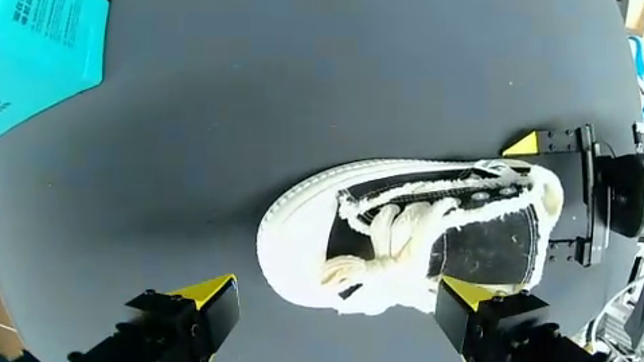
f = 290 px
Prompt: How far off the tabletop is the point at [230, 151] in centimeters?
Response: It's 0.0 centimetres up.

